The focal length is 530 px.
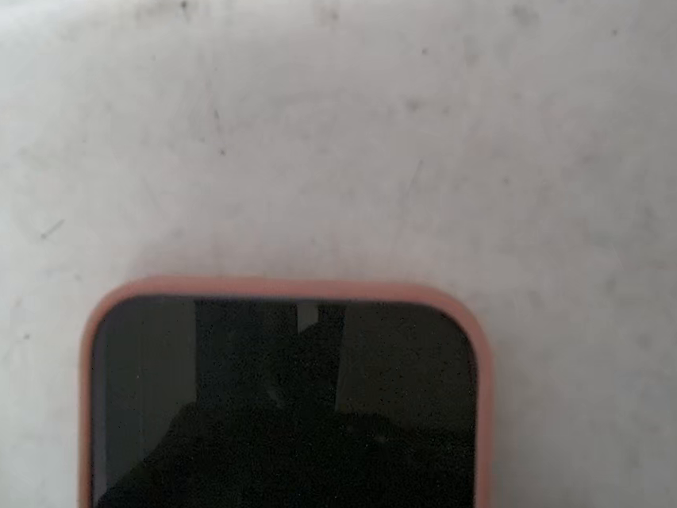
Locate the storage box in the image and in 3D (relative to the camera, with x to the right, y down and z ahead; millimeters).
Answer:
(402,48), at (11, -33, 95)

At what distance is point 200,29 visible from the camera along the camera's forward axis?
98mm

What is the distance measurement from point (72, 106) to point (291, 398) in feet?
0.216

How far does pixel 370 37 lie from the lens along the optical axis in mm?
95

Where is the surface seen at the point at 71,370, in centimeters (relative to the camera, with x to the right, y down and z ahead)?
(-5.4, 2.2, 10.6)

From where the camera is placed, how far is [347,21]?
3.72 inches

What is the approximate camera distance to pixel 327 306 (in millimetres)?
91

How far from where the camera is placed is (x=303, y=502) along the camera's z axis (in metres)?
0.093

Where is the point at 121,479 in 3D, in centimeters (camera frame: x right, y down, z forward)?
(-4.0, 3.9, 9.7)

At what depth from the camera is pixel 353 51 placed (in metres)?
0.095

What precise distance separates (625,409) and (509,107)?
0.053 metres

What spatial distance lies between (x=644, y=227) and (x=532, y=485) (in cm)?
4.7

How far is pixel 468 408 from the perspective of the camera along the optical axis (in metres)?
0.090

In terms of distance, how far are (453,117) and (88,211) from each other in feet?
0.232

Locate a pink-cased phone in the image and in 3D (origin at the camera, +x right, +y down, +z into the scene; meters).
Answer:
[282,459], at (-0.010, 0.034, 0.093)

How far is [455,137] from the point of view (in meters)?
0.095
